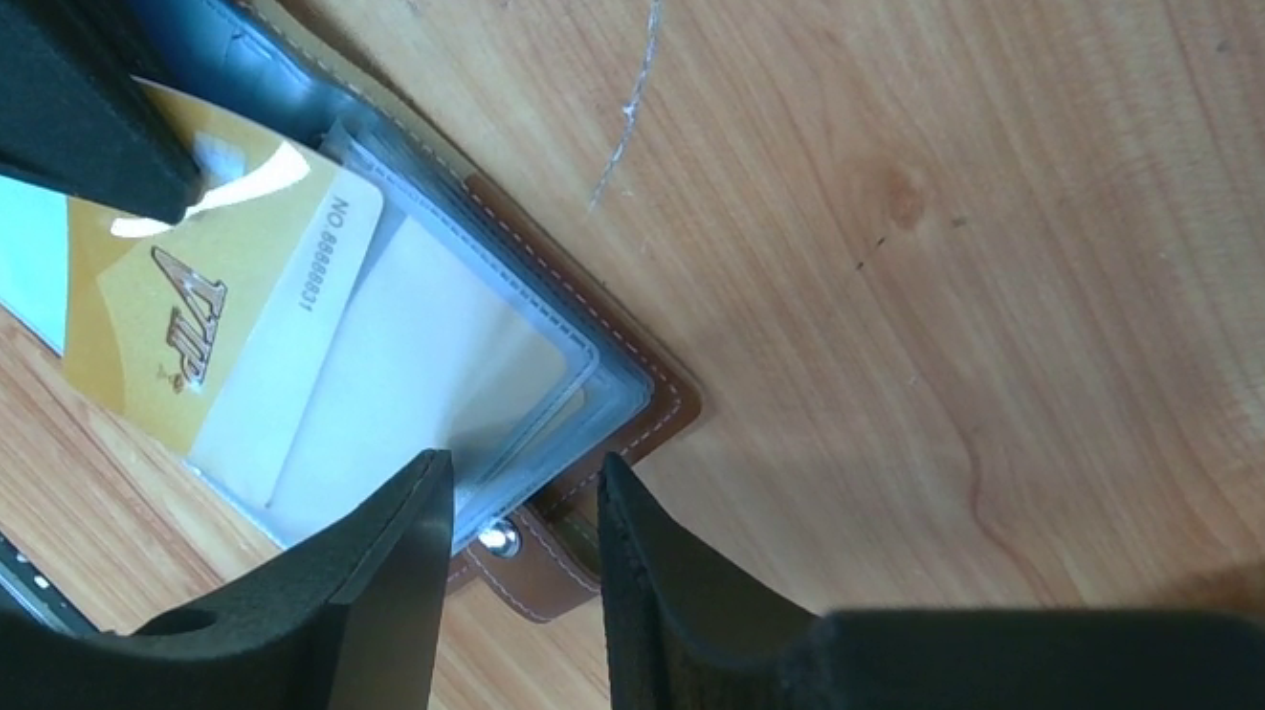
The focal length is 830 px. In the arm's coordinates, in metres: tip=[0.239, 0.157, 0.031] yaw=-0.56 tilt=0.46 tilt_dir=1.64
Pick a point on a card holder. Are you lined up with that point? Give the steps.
Card holder: pixel (268, 75)
Where the gripper would land: (519, 467)
Error right in the picture ≈ -0.040 m
Error up in the picture ≈ 0.066 m
Picture right, in the arm's axes = (cos(yaw), sin(yaw)) = (cos(-0.56), sin(-0.56)) = (0.847, -0.531)
Picture up, in the arm's axes = (-sin(yaw), cos(yaw)) = (0.531, 0.847)
Move = error right * picture right + error up * picture up = -0.040 * (0.847, -0.531) + 0.066 * (0.531, 0.847) = (0.001, 0.077) m
Target = tip + move = (0.239, 0.157) + (0.001, 0.077) = (0.240, 0.234) m
Length of the move = sqrt(0.001^2 + 0.077^2) = 0.077 m
Lined up (within 0.02 m)? 0.077 >= 0.02, so no
